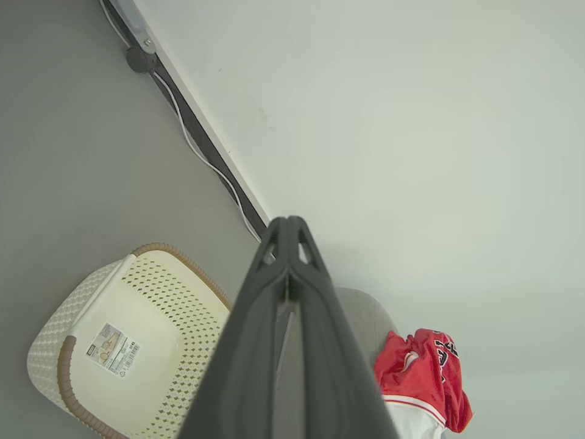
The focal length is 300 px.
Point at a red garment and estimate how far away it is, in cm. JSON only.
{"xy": [418, 364], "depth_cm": 53.4}
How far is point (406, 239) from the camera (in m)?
0.731
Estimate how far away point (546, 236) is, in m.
0.618
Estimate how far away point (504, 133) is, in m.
0.524
